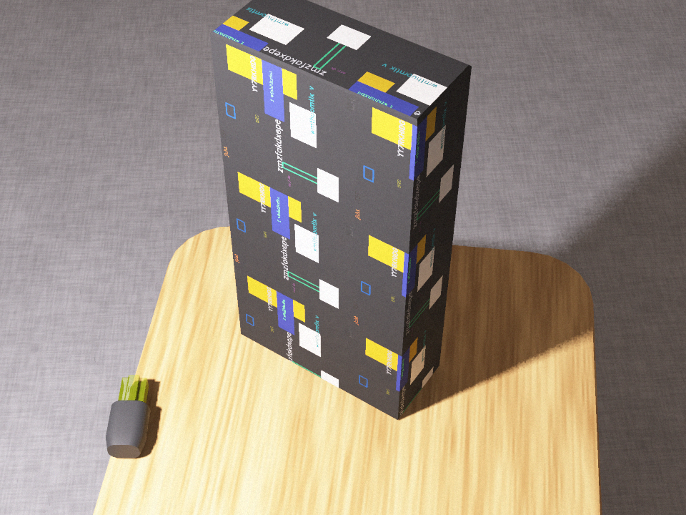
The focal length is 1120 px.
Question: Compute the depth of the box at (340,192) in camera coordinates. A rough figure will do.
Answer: 0.44 m.

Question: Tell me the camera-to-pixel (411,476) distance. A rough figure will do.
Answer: 0.50 m.

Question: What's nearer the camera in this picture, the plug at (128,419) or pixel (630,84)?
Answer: The plug at (128,419).

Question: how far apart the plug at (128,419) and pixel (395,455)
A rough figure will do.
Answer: 0.12 m.

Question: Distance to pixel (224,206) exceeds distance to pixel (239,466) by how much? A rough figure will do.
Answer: 0.40 m.

